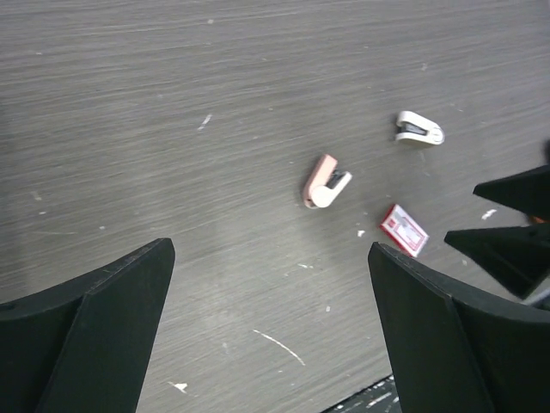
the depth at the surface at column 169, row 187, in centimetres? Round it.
Approximately 37 centimetres.

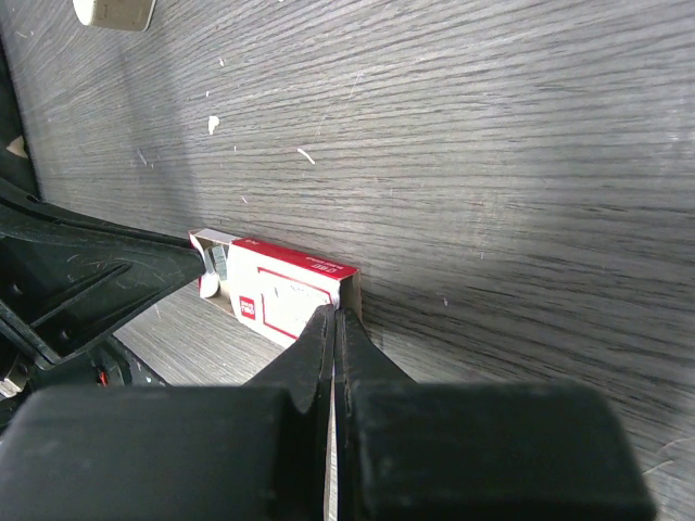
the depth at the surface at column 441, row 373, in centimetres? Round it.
Approximately 13 centimetres.

